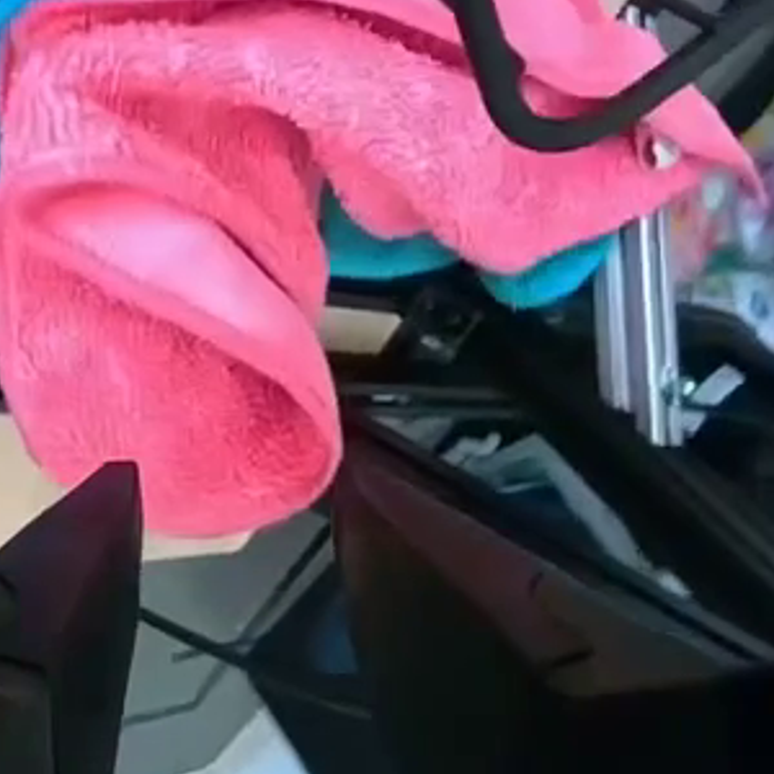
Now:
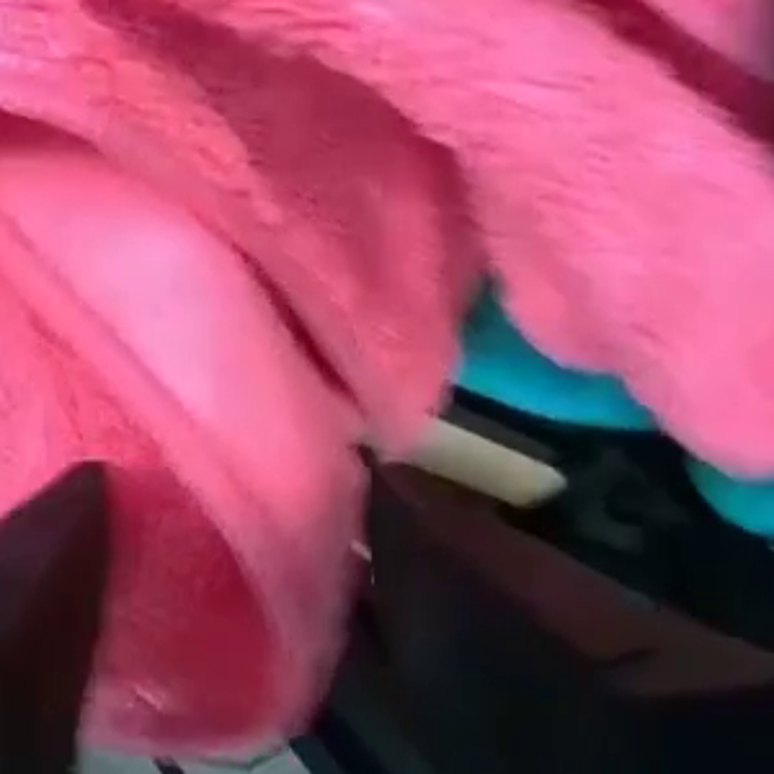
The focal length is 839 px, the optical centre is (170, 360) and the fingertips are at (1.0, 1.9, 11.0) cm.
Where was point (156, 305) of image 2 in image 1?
[185, 267]
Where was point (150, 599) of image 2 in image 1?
[227, 444]
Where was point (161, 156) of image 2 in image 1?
[168, 180]
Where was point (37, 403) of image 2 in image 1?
[111, 356]
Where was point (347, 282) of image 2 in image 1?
[267, 223]
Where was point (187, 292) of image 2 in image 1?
[199, 254]
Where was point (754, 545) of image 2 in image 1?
[531, 318]
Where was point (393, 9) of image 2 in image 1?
[266, 61]
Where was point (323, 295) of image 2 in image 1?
[260, 234]
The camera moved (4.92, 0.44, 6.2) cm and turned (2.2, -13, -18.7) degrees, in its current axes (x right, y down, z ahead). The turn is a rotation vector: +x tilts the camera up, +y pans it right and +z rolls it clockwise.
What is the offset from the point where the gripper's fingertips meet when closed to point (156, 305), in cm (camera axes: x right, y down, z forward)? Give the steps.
Match in image 1: (185, 267)
Lens distortion: small
With the camera's turn undone = (185, 267) rotated by (-2.2, 13, 18.7) degrees = (401, 338)
Shift in x = 401 − 156 = 245 px
Pixels from centre = 401 − 170 = 231 px
Depth = (focal length × move right − pixels from centre × move ahead) ÷ shift = (839 × 4.92 − 231 × 6.2) ÷ 245 = (4127.88 − 1432.2) ÷ 245 = 2695.68 ÷ 245 = 11.0 cm
Right of the camera = (x − centre x) × depth ÷ focal length = (156 − 170) × 11.0 ÷ 839 = -0.2 cm
Down from the camera = (y − centre y) × depth ÷ focal length = (305 − 360) × 11.0 ÷ 839 = -0.7 cm
Offset = (right, down, depth) − fingertips = (-0.2, -0.7, 11.0) − (1.0, 1.9, 11.0) = (-1.2, -2.6, 0.0) cm
Between the fingers? no
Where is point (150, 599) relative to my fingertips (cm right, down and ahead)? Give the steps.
Match in image 1: (227, 444)
Lens distortion: small
With the camera's turn undone = (227, 444) rotated by (-2.2, 13, 18.7) degrees = (385, 526)
Shift in x = 385 − 150 = 235 px
Pixels from centre = 385 − 170 = 215 px
Depth = (focal length × move right − pixels from centre × move ahead) ÷ shift = (839 × 4.92 − 215 × 6.2) ÷ 235 = (4127.88 − 1333) ÷ 235 = 2794.88 ÷ 235 = 11.9 cm
Right of the camera = (x − centre x) × depth ÷ focal length = (150 − 170) × 11.9 ÷ 839 = -0.3 cm
Down from the camera = (y − centre y) × depth ÷ focal length = (599 − 360) × 11.9 ÷ 839 = 3.4 cm
Offset = (right, down, depth) − fingertips = (-0.3, 3.4, 11.9) − (1.0, 1.9, 11.0) = (-1.3, 1.5, 0.9) cm
Between the fingers? maybe
